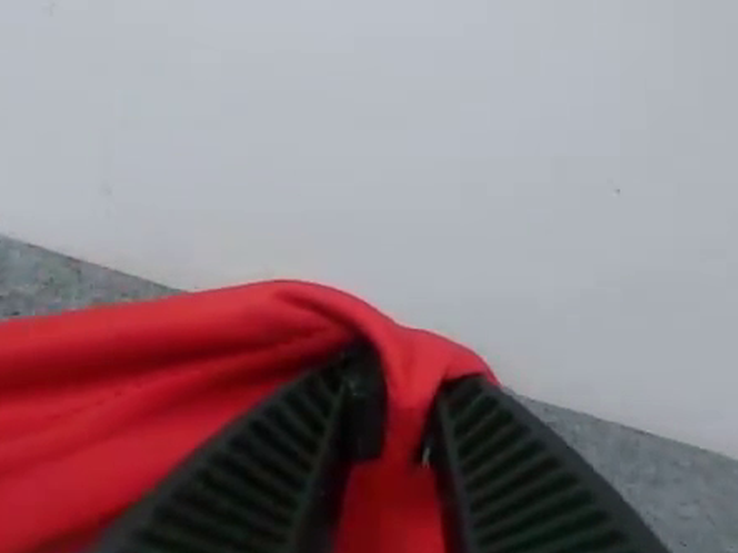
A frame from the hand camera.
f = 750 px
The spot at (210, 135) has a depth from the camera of 368 mm.
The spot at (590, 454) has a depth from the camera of 354 mm.
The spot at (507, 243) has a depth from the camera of 364 mm.
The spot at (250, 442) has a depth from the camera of 104 mm.
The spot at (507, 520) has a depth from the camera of 91 mm.
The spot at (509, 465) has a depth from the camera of 101 mm.
